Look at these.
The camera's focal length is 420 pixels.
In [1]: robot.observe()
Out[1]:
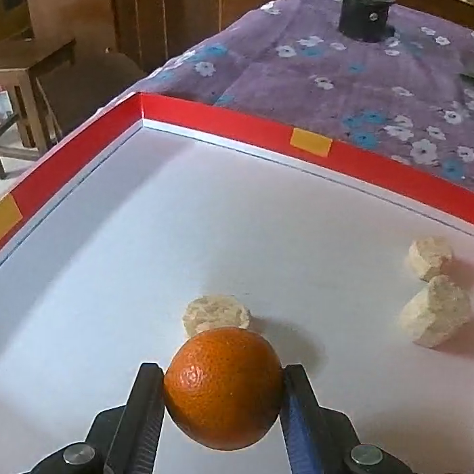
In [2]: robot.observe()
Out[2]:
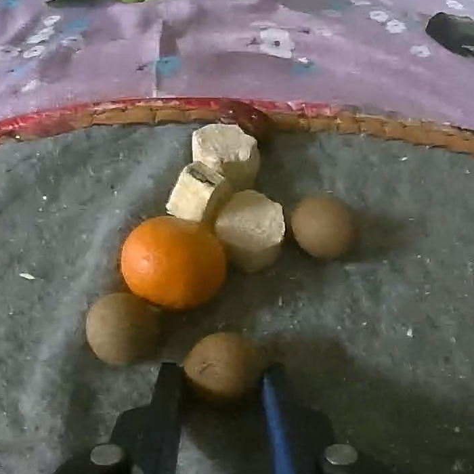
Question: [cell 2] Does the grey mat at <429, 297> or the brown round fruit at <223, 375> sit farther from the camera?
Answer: grey mat

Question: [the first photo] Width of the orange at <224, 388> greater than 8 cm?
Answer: No.

